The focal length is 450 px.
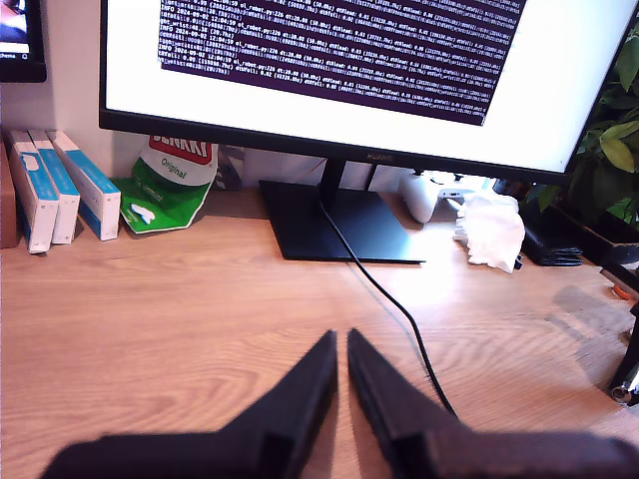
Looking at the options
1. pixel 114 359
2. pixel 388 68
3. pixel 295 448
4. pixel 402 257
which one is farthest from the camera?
pixel 402 257

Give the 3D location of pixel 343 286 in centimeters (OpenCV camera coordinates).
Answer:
(1.4, 4.1, 48.1)

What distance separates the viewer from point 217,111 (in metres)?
0.42

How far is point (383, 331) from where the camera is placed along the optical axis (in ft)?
1.43

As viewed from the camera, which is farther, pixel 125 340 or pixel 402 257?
pixel 402 257

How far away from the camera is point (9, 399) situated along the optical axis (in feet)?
0.93

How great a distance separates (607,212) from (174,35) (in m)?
0.73

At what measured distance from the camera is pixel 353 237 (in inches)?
22.36

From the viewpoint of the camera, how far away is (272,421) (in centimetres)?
8.3

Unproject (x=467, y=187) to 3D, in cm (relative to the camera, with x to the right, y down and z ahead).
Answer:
(21.8, -9.9, 72.2)

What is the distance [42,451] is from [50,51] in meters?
0.38

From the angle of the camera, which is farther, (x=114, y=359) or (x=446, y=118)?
(x=446, y=118)

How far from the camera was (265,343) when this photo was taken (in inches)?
15.00

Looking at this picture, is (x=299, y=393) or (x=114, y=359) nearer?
(x=299, y=393)

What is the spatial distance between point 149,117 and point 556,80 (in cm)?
44.5

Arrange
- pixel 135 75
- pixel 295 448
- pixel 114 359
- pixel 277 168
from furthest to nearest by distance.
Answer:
1. pixel 277 168
2. pixel 135 75
3. pixel 114 359
4. pixel 295 448

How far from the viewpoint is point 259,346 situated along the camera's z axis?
0.38 meters

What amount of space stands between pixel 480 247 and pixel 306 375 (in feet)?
1.79

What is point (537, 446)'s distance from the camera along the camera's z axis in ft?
0.18

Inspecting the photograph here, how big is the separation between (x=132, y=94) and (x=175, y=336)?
0.696ft

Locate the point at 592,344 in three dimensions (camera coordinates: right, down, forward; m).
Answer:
(0.291, 0.107, 0.507)

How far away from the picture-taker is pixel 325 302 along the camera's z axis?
449 millimetres

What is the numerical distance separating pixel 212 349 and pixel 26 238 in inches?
8.23
